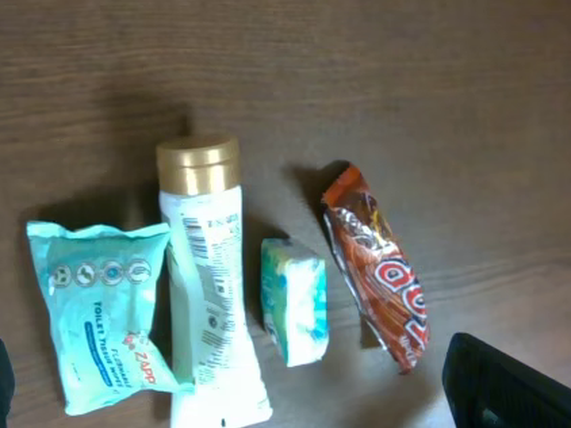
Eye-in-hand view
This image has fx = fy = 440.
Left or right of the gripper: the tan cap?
Left.
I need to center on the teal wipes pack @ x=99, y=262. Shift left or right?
Left.
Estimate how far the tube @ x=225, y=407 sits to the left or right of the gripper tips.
0.004 m to the left.
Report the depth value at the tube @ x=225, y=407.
0.304 m.
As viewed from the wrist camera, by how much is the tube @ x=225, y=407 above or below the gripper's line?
0.187 m down.
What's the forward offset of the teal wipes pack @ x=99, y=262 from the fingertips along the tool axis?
0.143 m.
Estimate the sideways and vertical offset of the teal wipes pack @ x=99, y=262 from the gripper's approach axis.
0.076 m to the left, then 0.068 m down.
